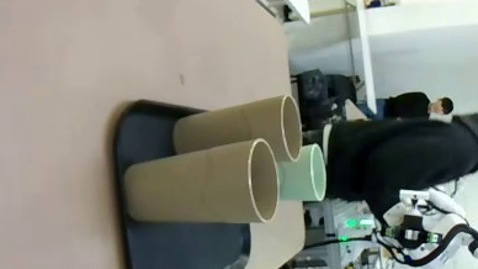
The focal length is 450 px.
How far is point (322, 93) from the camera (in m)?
3.483
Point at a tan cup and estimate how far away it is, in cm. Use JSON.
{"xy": [222, 184], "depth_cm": 42.6}
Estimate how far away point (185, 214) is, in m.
0.453
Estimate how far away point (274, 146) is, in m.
0.541
